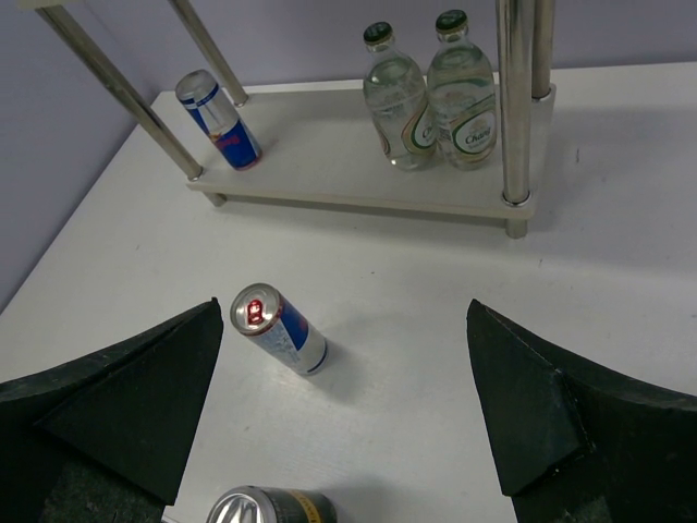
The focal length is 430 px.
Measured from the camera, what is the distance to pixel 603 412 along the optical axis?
0.211 ft

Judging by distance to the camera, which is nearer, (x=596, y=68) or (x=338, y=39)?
(x=596, y=68)

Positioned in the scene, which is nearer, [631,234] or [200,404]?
[200,404]

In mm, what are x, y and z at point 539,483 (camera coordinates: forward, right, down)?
(89, 38, 47)

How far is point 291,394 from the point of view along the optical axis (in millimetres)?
483

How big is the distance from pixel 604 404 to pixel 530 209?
1.318 ft

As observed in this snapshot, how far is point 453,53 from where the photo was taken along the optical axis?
385 millimetres

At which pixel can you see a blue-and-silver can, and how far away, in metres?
[220,122], 0.544 metres

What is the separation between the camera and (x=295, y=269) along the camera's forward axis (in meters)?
0.573

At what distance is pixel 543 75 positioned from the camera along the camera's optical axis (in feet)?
1.574

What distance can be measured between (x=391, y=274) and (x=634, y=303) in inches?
10.04

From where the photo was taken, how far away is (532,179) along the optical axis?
444 mm

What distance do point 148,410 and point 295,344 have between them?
329 mm

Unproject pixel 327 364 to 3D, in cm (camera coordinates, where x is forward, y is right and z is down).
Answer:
(48.8, -3.4, 11.9)

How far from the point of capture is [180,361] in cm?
11.6

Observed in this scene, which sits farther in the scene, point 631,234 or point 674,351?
point 631,234

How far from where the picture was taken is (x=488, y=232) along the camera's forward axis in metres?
0.510

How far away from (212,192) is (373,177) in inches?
10.12
